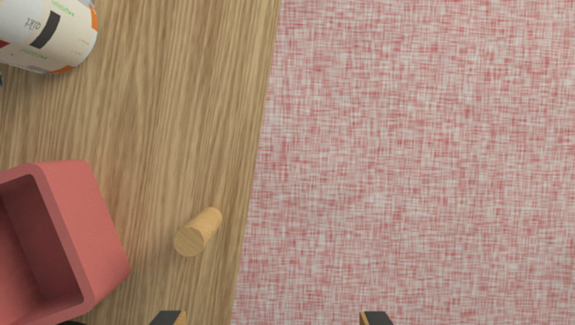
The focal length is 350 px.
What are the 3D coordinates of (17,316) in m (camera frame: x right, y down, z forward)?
(-0.189, 0.108, 0.245)

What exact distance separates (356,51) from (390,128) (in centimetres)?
6.6

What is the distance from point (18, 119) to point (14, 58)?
0.071 metres

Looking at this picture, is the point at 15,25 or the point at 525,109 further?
the point at 525,109

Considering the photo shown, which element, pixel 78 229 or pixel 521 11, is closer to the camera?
pixel 78 229

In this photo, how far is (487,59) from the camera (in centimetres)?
27.3

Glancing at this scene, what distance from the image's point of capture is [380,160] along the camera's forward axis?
27.6 cm

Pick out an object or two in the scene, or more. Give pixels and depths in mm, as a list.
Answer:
- cylinder (197, 232): 210 mm
- bin (39, 249): 271 mm

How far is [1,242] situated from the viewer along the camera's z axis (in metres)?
0.254

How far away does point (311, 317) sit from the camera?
0.924 feet

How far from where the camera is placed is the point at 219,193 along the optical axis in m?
0.274

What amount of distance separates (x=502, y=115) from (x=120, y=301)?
13.23 inches

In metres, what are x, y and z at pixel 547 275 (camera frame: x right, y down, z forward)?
(0.211, 0.092, 0.284)

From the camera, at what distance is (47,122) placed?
0.881 ft

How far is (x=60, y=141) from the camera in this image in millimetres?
269

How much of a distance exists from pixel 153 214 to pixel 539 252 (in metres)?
0.310

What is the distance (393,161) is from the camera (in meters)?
0.276

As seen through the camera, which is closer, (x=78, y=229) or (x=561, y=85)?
(x=78, y=229)
